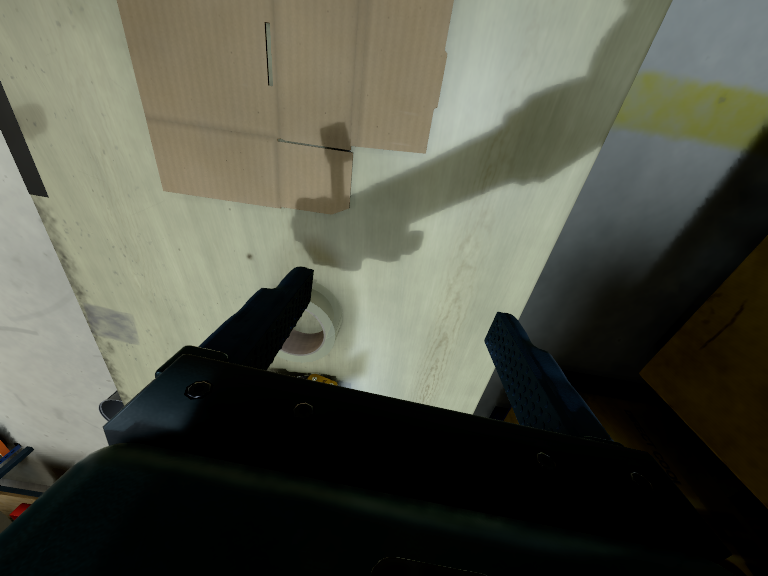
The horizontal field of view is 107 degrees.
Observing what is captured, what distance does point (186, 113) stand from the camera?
0.286m

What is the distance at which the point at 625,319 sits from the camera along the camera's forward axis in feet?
4.032

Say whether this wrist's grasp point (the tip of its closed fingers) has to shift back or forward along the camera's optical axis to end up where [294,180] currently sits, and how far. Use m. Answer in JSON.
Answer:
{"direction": "forward", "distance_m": 0.158}

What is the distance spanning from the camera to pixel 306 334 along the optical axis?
415 mm

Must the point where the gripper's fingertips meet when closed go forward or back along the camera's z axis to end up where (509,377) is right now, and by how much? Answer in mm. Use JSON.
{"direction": "back", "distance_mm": 29}

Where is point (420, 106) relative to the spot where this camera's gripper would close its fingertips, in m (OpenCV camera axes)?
(0.025, -0.182, 0.117)

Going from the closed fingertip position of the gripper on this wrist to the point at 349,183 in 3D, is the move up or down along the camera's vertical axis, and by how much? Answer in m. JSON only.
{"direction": "up", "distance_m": 0.124}

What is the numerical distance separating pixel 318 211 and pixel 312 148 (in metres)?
0.065

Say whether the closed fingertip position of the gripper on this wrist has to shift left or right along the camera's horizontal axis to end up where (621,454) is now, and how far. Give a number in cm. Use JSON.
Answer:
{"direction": "right", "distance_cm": 4.4}

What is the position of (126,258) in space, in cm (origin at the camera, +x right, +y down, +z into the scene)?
(-34.4, -3.9, 37.7)

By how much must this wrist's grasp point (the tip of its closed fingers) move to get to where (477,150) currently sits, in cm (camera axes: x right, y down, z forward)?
(8.5, -14.9, 13.4)

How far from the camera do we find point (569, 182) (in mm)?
294

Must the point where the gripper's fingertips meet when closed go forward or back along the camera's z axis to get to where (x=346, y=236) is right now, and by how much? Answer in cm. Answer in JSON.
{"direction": "forward", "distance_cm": 18.8}

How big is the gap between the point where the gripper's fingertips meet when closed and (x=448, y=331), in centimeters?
26.3

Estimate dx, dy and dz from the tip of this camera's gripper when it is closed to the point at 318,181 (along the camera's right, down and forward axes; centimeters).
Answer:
(-8.1, -12.6, 15.7)

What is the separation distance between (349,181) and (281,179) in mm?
76

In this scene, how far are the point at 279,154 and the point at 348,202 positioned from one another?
0.086 meters

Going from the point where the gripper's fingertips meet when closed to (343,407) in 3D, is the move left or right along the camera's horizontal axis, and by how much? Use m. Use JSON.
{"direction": "left", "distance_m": 0.018}

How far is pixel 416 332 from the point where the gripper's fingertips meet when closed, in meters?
0.258

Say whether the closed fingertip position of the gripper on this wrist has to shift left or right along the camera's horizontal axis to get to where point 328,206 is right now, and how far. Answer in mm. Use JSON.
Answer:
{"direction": "left", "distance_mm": 73}
